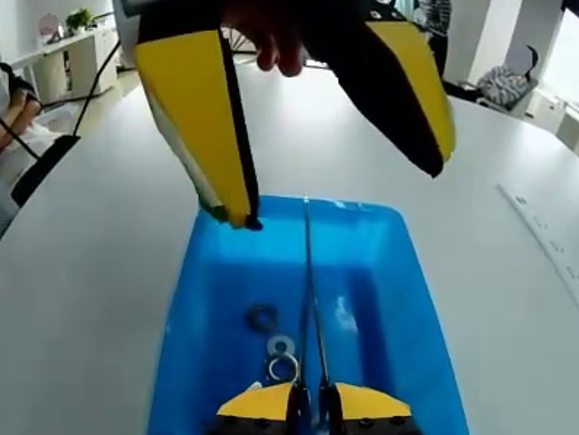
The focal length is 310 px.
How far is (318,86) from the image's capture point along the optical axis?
557 millimetres

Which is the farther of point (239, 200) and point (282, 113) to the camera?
point (282, 113)

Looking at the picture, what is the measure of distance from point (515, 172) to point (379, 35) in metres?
0.470

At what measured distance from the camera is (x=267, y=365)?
0.154m

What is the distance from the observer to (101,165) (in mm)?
298

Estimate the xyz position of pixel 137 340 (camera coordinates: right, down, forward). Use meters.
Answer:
(-0.092, 0.071, 0.158)

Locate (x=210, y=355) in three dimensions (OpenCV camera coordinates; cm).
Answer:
(-4.5, 7.5, 15.6)

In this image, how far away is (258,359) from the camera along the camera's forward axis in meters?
0.157

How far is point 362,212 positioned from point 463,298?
10.8cm

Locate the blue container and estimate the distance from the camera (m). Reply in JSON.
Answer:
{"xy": [200, 330], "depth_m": 0.156}

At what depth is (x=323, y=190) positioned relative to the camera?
288 millimetres

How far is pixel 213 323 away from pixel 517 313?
0.231 m

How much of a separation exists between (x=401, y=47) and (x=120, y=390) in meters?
0.199

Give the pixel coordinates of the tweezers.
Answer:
[308,286]

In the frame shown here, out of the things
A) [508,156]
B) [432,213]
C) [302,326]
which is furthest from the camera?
[508,156]

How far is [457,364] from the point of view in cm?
16.0

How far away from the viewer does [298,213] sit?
18.8 cm

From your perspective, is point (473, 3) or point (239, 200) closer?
point (239, 200)

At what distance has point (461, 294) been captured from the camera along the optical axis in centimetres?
20.5
